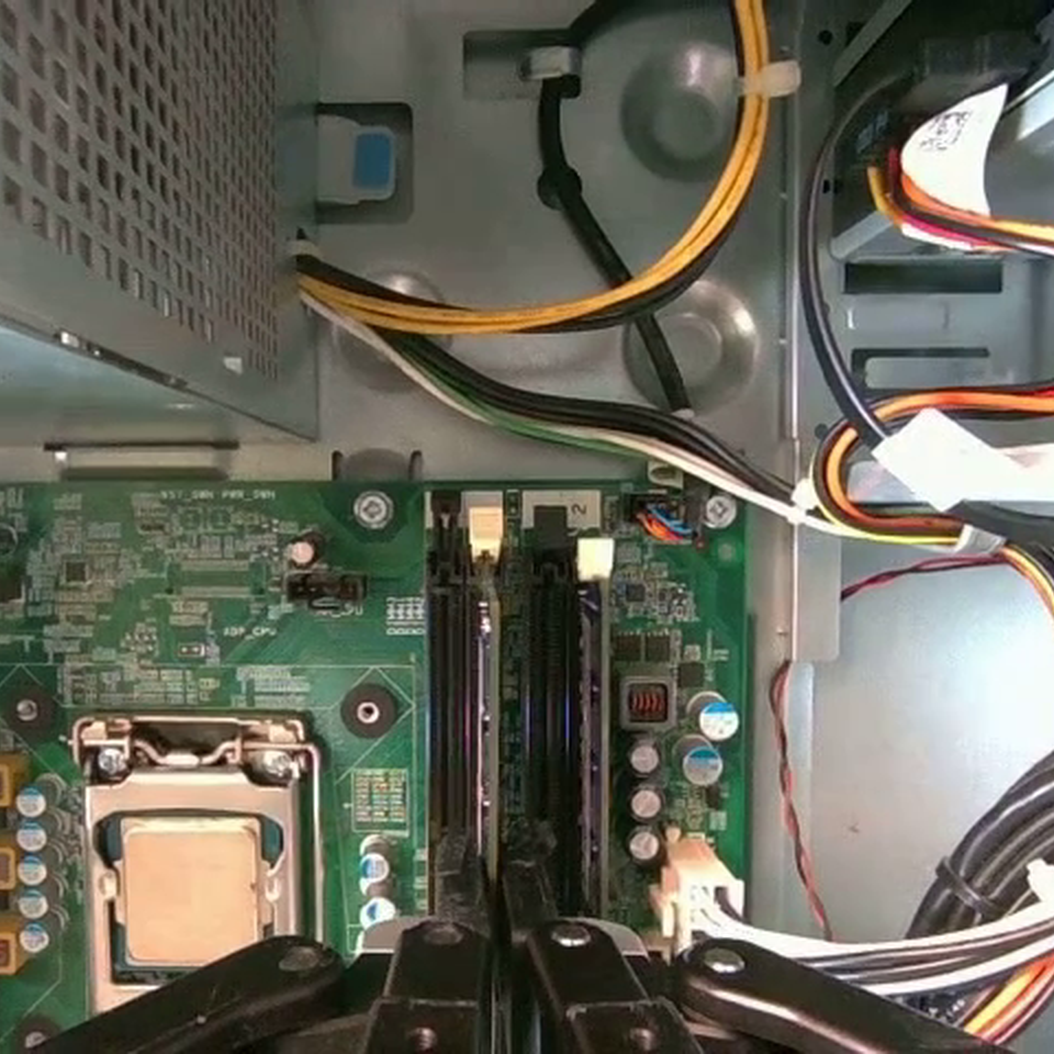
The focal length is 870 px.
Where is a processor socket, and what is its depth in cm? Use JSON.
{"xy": [192, 890], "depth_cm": 18.4}
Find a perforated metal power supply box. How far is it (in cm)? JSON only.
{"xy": [66, 178], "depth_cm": 7.3}
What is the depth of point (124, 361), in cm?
8.6
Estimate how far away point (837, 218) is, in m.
0.178
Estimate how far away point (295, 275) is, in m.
0.168
